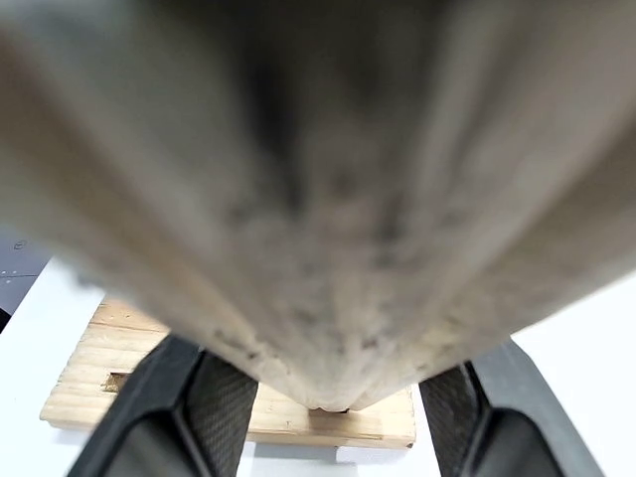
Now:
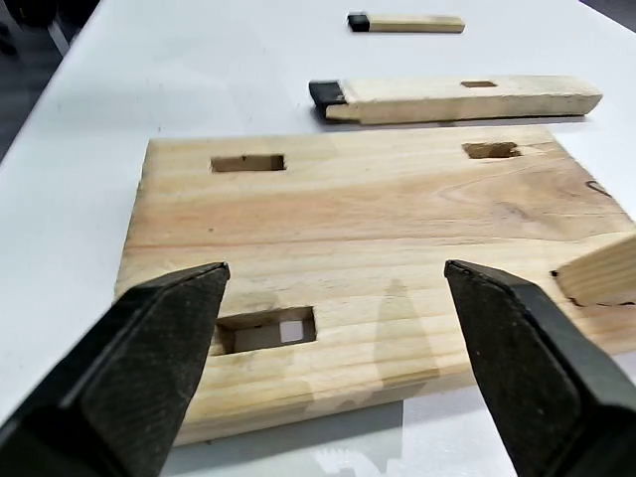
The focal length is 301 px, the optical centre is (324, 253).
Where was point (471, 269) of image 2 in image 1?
on the gripper
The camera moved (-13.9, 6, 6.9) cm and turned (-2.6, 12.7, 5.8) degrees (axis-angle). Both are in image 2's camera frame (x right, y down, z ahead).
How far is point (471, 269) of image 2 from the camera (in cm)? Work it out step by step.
Match in image 1: it moves with the camera, so can't triangulate
Depth by eye ≈ 8.6 cm
